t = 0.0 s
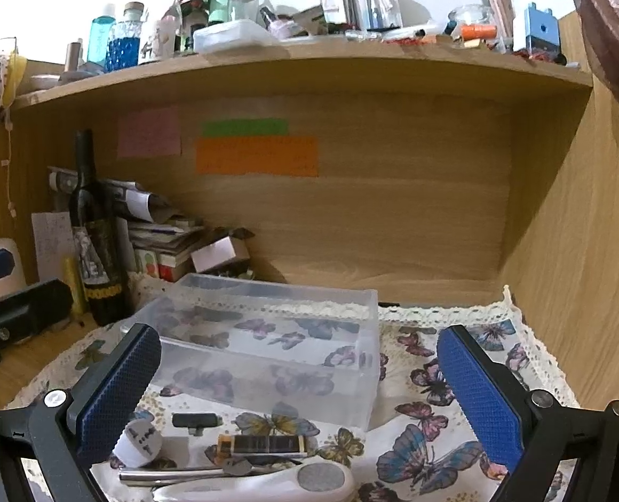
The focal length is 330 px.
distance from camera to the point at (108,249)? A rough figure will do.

about 40 cm

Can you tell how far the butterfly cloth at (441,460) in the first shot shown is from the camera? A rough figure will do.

about 23 cm

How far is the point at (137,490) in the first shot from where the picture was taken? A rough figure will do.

about 19 cm

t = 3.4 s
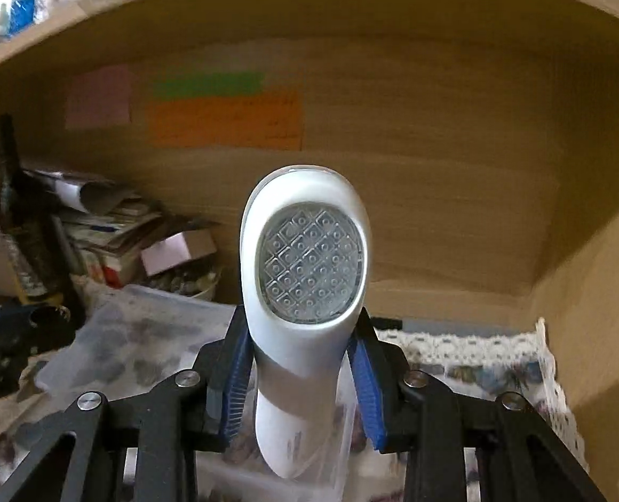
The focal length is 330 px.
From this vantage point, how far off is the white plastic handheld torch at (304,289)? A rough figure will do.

about 9 cm

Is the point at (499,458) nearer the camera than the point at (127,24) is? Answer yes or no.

yes

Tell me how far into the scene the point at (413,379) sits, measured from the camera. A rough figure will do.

about 8 cm

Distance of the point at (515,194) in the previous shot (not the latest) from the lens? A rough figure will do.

about 43 cm

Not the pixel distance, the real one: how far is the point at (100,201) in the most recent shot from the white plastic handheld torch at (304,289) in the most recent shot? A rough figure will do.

about 39 cm

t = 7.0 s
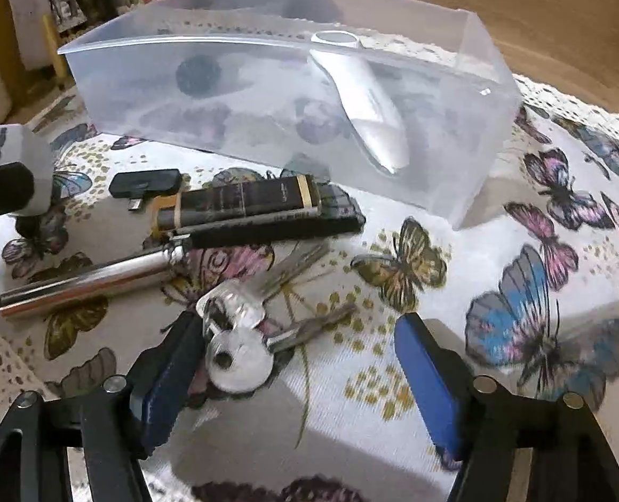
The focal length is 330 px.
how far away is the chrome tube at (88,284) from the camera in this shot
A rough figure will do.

about 12 cm

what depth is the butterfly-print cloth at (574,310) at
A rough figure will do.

about 12 cm

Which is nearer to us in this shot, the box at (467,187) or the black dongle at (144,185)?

the box

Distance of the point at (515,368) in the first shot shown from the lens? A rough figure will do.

about 34 cm

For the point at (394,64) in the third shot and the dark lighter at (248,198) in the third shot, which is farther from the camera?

the dark lighter at (248,198) in the third shot

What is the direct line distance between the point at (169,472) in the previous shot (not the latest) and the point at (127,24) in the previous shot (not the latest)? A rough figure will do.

about 25 cm

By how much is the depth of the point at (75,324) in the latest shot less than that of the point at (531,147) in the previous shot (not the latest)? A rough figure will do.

18 cm

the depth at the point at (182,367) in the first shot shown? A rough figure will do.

about 30 cm

